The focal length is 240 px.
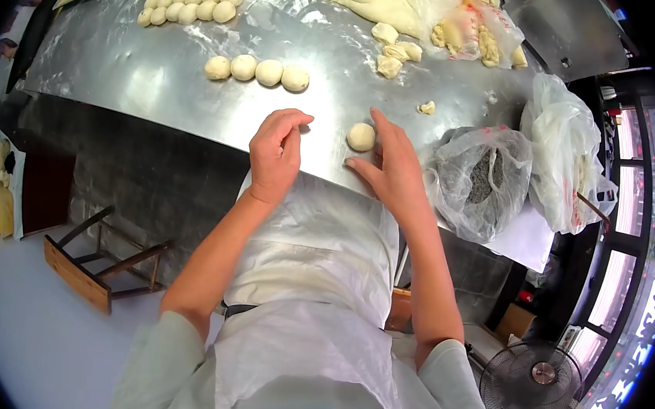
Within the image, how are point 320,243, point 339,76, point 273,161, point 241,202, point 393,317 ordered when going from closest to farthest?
point 273,161
point 241,202
point 339,76
point 320,243
point 393,317

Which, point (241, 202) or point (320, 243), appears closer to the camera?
point (241, 202)

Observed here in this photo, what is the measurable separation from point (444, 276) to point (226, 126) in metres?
0.411

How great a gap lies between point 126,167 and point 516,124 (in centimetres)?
180.0

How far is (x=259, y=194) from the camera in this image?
0.318m

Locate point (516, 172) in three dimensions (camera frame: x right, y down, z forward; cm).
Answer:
(34.2, -5.9, 32.3)

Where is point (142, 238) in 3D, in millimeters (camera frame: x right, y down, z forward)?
(-1047, 190, 1032)

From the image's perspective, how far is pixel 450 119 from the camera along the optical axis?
0.406 m

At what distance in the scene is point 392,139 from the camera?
1.030 feet

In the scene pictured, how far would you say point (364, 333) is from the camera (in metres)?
0.290

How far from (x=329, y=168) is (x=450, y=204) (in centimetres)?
22.7

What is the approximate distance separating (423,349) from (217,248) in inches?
14.53

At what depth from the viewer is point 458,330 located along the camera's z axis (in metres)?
0.298

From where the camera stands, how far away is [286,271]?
1.306ft

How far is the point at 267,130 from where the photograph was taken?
11.33 inches

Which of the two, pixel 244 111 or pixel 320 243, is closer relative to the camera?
pixel 244 111

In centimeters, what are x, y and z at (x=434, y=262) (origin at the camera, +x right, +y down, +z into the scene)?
(15.2, 8.2, 30.4)

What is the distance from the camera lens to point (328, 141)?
1.230 feet

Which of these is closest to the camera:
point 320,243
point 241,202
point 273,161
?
point 273,161

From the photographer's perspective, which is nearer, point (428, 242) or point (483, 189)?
point (428, 242)

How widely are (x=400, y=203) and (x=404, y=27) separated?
358mm

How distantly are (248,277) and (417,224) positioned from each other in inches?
11.94

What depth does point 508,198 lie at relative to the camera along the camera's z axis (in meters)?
0.357
